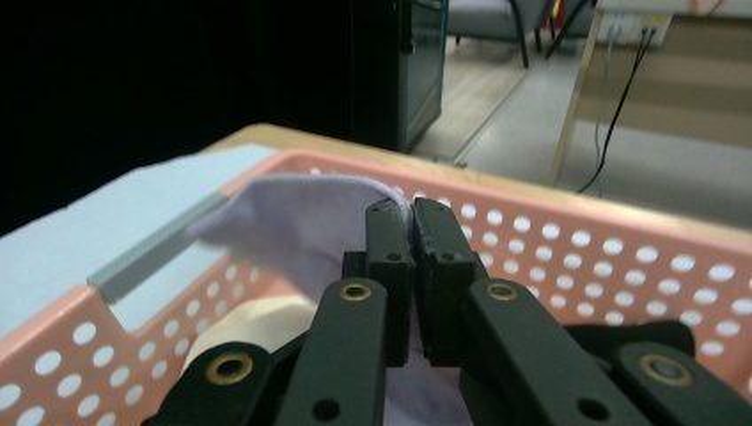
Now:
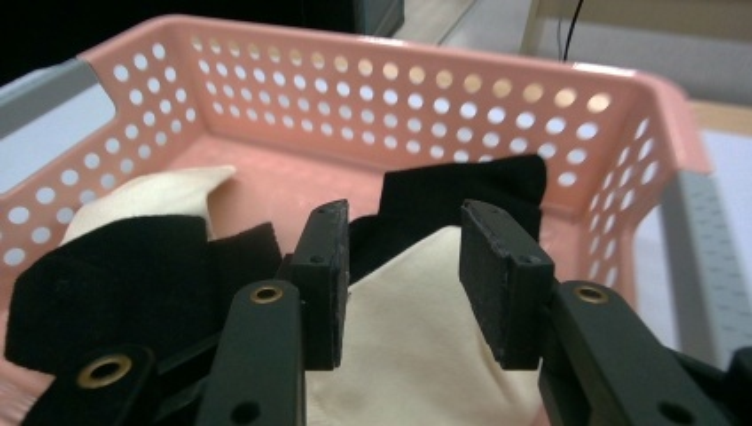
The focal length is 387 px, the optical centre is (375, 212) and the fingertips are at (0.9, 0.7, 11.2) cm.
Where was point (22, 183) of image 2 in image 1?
[155, 317]
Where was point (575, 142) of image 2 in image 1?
[723, 314]
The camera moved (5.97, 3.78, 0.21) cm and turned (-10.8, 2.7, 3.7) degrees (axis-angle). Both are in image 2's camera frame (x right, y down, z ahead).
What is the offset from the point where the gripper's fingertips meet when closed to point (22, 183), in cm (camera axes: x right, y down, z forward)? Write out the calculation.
Same point in image 1: (155, 317)
Lens distortion: small
Without the rotation = (155, 317) rotated by (10.8, -2.7, -3.7) degrees = (144, 258)
Shift in x = 144 − 22 = 122 px
Pixels from centre = 144 − 375 = -231 px
Depth = (focal length × move right − pixels from centre × move ahead) / shift = (387 × 5.97 − (-231) × 0.21) / 122 = (2310.39 − (-48.51)) / 122 = 2358.9 / 122 = 19.3 cm
Right of the camera ≈ -17.8 cm
Down from the camera ≈ -1.5 cm
From the fingertips = (right, down, depth) − fingertips = (-17.8, -1.5, 19.3) − (0.9, 0.7, 11.2) = (-18.7, -2.2, 8.1) cm
Between the fingers? no
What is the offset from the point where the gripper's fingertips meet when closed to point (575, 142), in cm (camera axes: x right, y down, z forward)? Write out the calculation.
Same point in image 1: (723, 314)
Lens distortion: small
Without the rotation = (723, 314) rotated by (10.8, -2.7, -3.7) degrees = (686, 216)
Shift in x = 686 − 575 = 111 px
Pixels from centre = 686 − 375 = 311 px
Depth = (focal length × move right − pixels from centre × move ahead) / shift = (387 × 5.97 − 311 × 0.21) / 111 = (2310.39 − 65.31) / 111 = 2245.08 / 111 = 20.2 cm
Right of the camera = (x − centre x) × depth / focal length = (575 − 375) × 20.2 / 387 = 10.4 cm
Down from the camera = (y − centre y) × depth / focal length = (142 − 212) × 20.2 / 387 = -3.7 cm
From the fingertips = (right, down, depth) − fingertips = (10.4, -3.7, 20.2) − (0.9, 0.7, 11.2) = (9.5, -4.4, 9.0) cm
Between the fingers? no
